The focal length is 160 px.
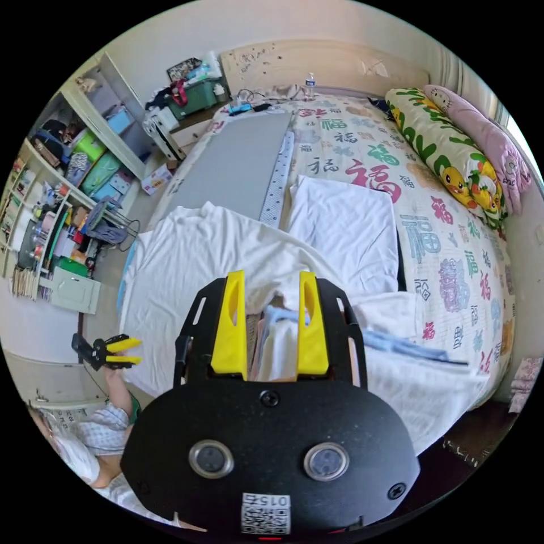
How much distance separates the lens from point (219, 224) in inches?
20.91

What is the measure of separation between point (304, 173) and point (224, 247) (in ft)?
1.36

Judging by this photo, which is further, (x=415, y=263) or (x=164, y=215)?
(x=164, y=215)

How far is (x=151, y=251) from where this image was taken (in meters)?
0.56

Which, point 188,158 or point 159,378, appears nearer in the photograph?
point 159,378

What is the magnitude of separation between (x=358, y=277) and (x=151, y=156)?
10.906 feet

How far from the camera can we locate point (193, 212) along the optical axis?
579mm

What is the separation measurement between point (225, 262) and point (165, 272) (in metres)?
0.26

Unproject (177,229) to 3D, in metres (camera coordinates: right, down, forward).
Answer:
(-0.387, -0.192, 0.561)

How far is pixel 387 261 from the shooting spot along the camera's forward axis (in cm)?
38.7

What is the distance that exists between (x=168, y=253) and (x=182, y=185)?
16.26 inches

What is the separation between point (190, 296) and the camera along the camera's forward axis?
0.46m

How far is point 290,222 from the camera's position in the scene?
453 mm

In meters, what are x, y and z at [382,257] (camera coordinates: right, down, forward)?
(0.306, -0.057, 0.394)

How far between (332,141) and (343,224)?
546mm

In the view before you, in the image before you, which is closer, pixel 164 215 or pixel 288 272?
pixel 288 272

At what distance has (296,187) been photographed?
48.1cm

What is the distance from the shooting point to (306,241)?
43.4 centimetres

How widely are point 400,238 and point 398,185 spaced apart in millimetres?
269

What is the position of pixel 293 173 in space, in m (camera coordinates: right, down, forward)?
(0.077, -0.407, 0.553)

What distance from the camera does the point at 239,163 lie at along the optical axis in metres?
0.63
